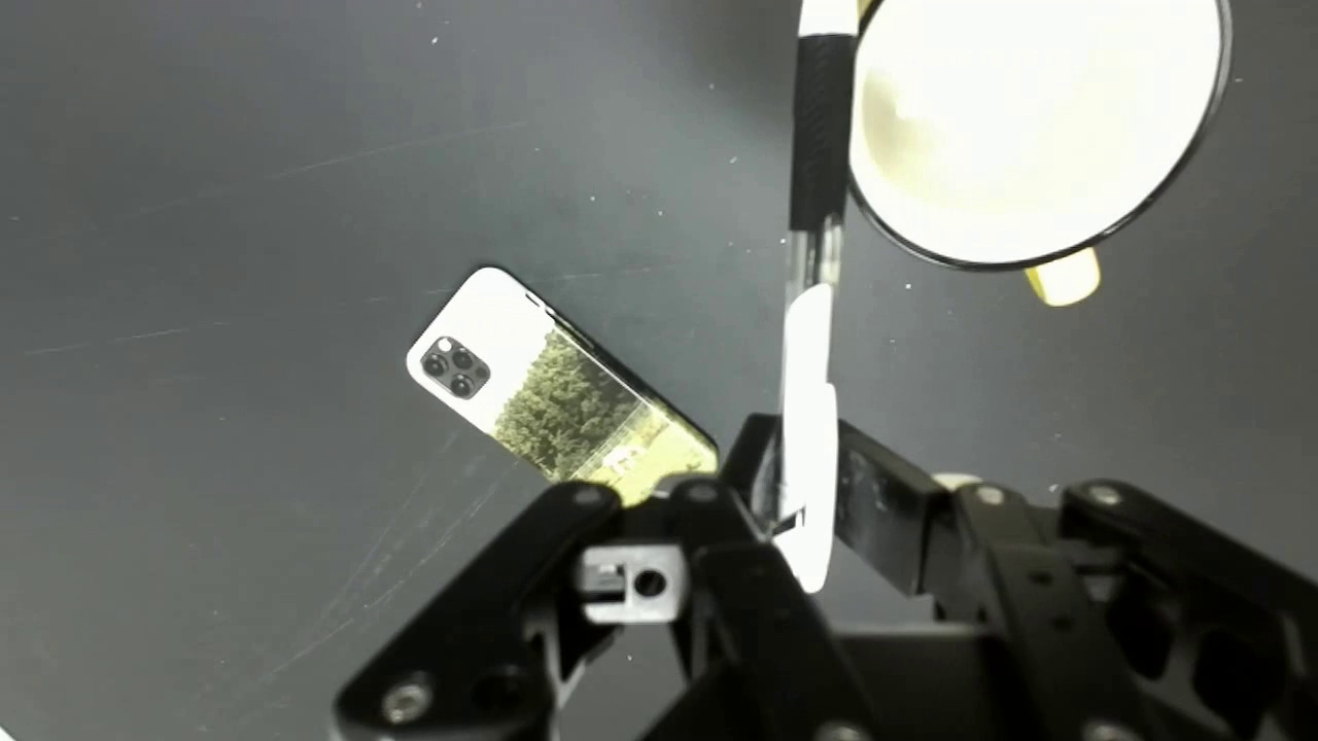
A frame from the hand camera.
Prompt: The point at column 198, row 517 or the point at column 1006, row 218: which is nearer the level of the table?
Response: It's the point at column 198, row 517.

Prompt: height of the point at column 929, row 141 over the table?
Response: Its height is 9.1 cm.

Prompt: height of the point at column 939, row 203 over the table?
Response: Its height is 9.0 cm.

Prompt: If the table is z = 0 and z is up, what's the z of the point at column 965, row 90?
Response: Its height is 9.2 cm.

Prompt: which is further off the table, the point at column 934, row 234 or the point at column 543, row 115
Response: The point at column 934, row 234 is higher.

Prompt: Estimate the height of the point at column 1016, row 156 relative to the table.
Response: It's 9.2 cm up.

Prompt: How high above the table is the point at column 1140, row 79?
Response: It's 9.0 cm up.

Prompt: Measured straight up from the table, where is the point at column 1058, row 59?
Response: It's 9.2 cm up.

